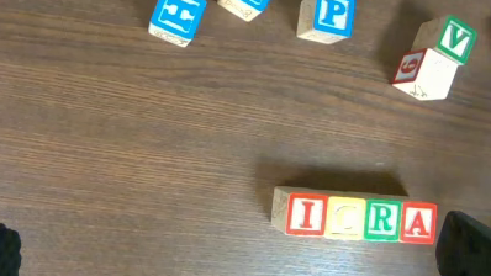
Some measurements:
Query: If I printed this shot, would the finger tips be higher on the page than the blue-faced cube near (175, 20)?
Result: no
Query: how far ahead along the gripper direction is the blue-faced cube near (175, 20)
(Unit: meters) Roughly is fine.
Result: 0.19
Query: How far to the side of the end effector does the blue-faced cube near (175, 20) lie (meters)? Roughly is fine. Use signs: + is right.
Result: -0.03
